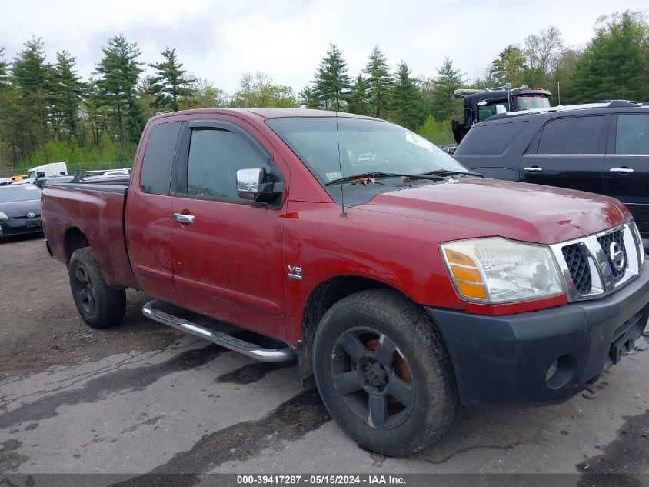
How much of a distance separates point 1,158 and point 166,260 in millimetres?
62284

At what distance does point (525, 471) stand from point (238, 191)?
6.90 ft

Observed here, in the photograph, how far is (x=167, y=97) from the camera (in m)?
52.7

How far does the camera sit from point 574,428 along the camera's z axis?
296cm

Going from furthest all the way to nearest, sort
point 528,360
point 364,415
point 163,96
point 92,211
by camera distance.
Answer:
point 163,96
point 92,211
point 364,415
point 528,360

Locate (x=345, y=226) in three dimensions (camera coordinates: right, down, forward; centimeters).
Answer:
(11, -9, 276)

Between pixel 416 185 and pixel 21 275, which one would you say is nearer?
pixel 416 185

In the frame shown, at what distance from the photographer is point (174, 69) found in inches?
2049

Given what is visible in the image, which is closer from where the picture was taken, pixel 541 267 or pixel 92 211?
pixel 541 267

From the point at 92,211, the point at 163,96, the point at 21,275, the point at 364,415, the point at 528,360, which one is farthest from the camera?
the point at 163,96

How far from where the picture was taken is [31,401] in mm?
3718

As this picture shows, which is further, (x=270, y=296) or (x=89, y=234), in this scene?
(x=89, y=234)

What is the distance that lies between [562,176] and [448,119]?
47019 millimetres

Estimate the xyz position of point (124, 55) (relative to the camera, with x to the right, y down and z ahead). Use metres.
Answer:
(-20.48, -19.26, 55.42)

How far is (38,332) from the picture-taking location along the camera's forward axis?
17.3 ft

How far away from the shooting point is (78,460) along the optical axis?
2.92 metres

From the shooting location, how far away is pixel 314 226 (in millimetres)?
2902

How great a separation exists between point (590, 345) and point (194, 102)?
5599 centimetres

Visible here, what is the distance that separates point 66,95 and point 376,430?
63.4 metres

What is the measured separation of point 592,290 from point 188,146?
280 centimetres

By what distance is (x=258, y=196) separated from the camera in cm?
312

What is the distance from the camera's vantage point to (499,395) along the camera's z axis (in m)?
2.36

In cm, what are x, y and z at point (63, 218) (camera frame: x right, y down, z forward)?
(-252, -25, 522)
